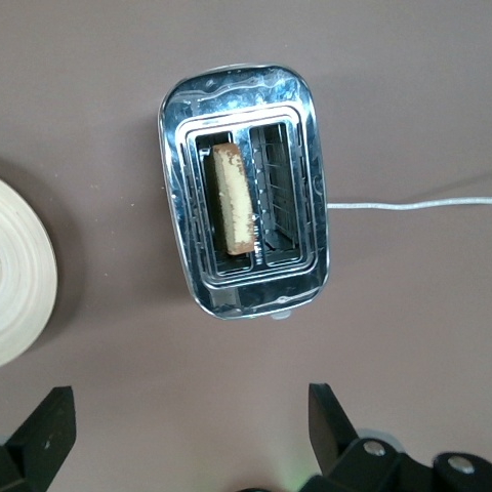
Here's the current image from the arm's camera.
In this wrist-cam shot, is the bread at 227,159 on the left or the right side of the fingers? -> The bread at 227,159? right.
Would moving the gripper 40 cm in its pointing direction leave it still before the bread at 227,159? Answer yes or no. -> No
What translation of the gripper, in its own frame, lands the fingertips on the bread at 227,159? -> It's 2.0 cm to the right, 11.5 cm up and 19.6 cm forward in the gripper's frame.
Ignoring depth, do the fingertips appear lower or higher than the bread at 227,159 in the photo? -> In the photo, the fingertips appear lower than the bread at 227,159.
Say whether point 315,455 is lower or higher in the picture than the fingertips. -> Point 315,455 is lower in the picture.
